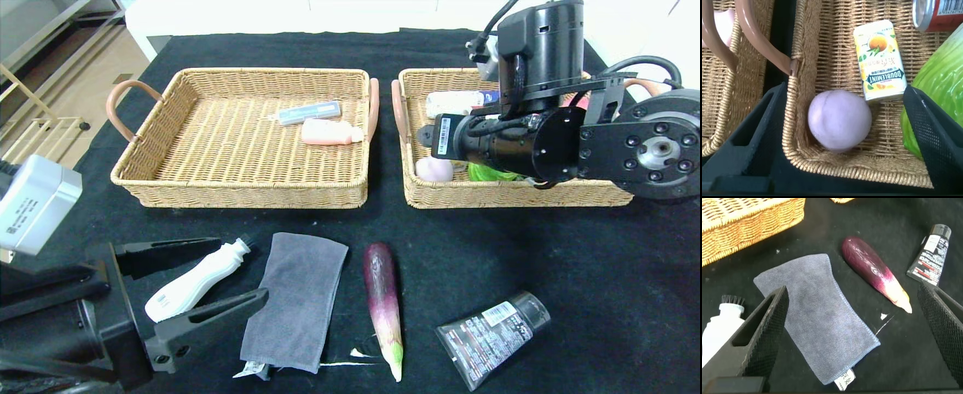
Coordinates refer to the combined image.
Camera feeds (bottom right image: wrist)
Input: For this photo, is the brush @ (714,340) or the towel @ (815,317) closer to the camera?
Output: the brush
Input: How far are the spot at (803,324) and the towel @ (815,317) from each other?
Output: 0.7 inches
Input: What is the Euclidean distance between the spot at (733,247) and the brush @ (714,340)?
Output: 5.2 inches
